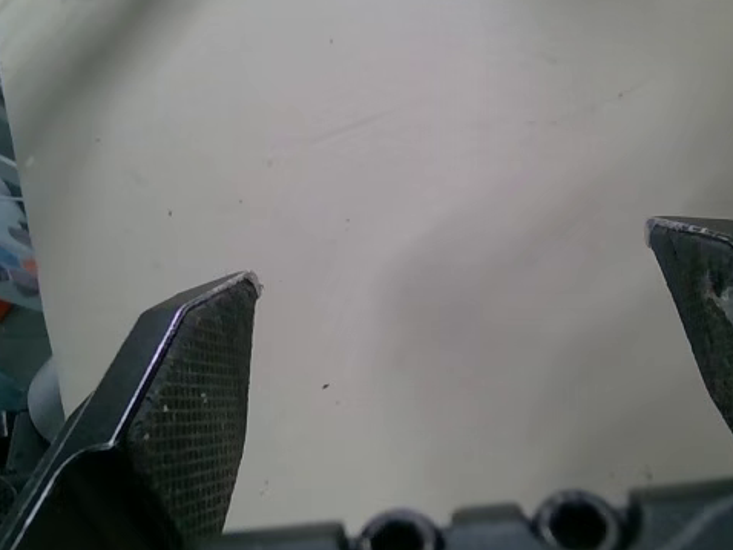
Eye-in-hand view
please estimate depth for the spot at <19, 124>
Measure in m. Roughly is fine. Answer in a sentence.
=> The spot at <19, 124> sits 0.28 m from the camera.
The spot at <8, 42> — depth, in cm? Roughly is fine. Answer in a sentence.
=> The estimated depth of the spot at <8, 42> from the camera is 32 cm.
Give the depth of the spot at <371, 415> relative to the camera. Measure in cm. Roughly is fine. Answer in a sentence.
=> The z-distance from the camera to the spot at <371, 415> is 14 cm.
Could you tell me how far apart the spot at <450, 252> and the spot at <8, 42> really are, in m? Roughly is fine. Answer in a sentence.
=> The straight-line distance between the spot at <450, 252> and the spot at <8, 42> is 0.29 m.
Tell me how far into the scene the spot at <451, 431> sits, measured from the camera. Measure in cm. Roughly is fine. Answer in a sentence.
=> The spot at <451, 431> appears at a camera distance of 13 cm.
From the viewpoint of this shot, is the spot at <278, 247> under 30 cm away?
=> yes
